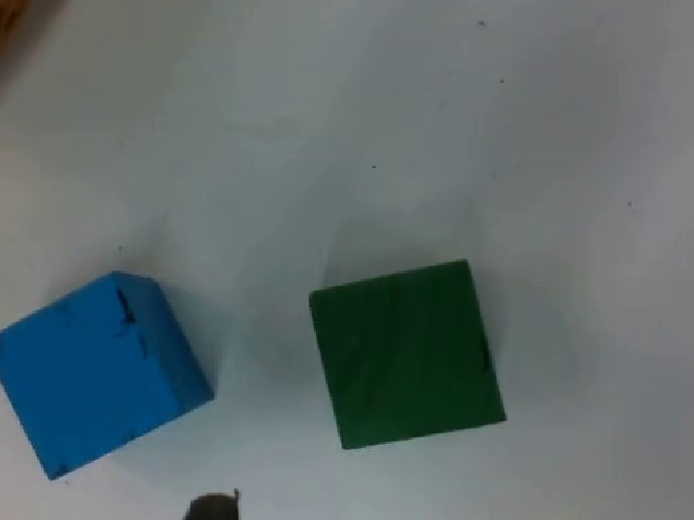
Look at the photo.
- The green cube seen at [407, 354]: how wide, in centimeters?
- ~4.8 centimeters
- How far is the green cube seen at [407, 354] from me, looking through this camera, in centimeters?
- ~23.9 centimeters
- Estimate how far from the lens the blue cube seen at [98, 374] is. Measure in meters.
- ~0.253 meters
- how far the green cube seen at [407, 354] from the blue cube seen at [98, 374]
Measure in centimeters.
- ~9.5 centimeters
